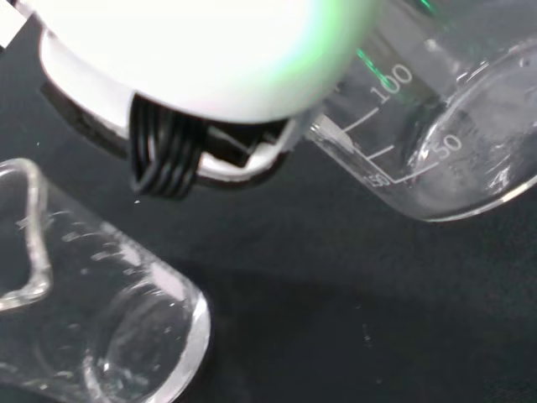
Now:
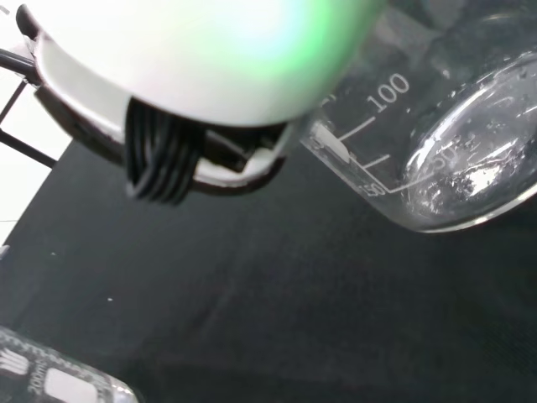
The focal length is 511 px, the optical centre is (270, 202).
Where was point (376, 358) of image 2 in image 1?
[451, 283]
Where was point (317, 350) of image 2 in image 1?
[392, 272]
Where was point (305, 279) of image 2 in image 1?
[374, 214]
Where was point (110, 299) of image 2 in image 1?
[139, 202]
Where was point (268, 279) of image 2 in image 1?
[333, 209]
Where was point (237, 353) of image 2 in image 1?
[307, 266]
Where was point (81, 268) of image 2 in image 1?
[89, 166]
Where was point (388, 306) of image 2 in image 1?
[460, 246]
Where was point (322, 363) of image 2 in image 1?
[398, 282]
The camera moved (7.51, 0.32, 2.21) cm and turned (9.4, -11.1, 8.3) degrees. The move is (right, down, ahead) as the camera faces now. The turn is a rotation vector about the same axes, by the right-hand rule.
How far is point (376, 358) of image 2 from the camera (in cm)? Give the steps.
Same point in image 1: (451, 283)
Lens distortion: small
Without the rotation = (451, 283) rotated by (-9.4, 11.1, -8.3) degrees = (600, 346)
Disparity in x = 600 - 376 = 224 px
Pixels from centre = 600 - 270 = 330 px
Depth = (focal length * move right - pixels from centre * move ahead) / disparity = (511 * 7.51 - 330 * 2.21) / 224 = (3837.61 - 729.3) / 224 = 3108.31 / 224 = 13.9 cm
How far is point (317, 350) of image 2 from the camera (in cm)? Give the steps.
Same point in image 1: (392, 272)
Lens distortion: small
Without the rotation = (392, 272) rotated by (-9.4, 11.1, -8.3) degrees = (526, 340)
Disparity in x = 526 - 317 = 209 px
Pixels from centre = 526 - 270 = 256 px
Depth = (focal length * move right - pixels from centre * move ahead) / disparity = (511 * 7.51 - 256 * 2.21) / 209 = (3837.61 - 565.76) / 209 = 3271.85 / 209 = 15.7 cm
